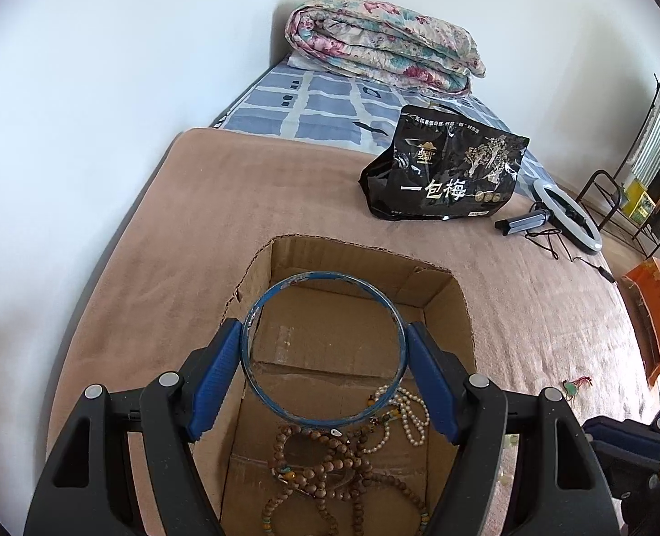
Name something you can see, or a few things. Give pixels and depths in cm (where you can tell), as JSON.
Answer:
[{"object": "cardboard box", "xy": [450, 311], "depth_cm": 22.4}, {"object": "blue bangle", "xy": [324, 350]}, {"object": "tan blanket", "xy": [230, 202], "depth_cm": 31.4}]

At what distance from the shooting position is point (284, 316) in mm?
237

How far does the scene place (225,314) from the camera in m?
0.168

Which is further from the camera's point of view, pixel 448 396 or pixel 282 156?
pixel 282 156

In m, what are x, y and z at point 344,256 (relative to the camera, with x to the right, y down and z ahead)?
(0.012, -0.009, 0.231)

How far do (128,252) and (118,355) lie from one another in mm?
114

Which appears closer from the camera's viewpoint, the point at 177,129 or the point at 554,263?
the point at 177,129

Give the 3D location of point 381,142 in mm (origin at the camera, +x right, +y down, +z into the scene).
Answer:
(101, -239, 494)

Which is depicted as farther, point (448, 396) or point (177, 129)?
point (177, 129)

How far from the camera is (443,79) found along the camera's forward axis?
0.802 meters

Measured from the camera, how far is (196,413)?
0.218 feet

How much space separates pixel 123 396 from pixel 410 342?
109mm

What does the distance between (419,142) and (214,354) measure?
29.0cm

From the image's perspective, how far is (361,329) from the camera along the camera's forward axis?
24.4 centimetres

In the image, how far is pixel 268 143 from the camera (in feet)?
1.302

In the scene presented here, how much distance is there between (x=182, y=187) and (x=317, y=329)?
245 millimetres

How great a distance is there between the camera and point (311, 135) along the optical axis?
47.0cm

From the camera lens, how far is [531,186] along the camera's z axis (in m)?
0.560
